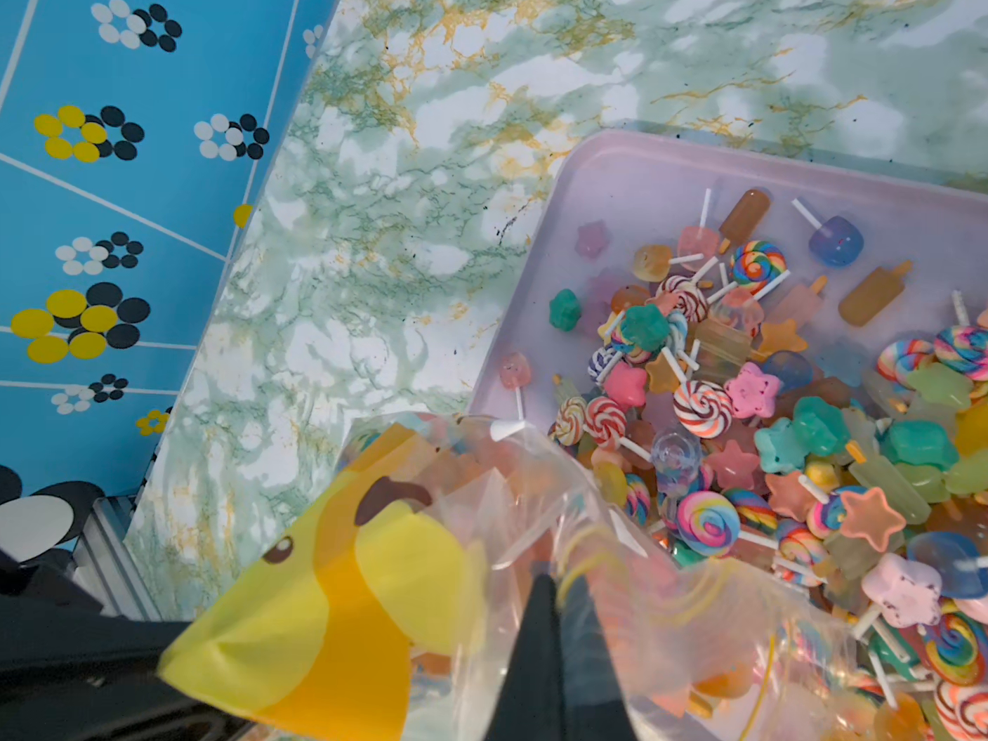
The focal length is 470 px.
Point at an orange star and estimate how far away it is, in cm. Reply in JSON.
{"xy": [875, 522], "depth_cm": 17.5}
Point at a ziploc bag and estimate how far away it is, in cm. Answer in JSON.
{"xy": [355, 642], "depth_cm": 11.7}
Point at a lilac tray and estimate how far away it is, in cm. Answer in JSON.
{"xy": [977, 244], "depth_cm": 21.1}
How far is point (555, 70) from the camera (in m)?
0.34
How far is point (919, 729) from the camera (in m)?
0.18
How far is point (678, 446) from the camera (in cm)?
21.1
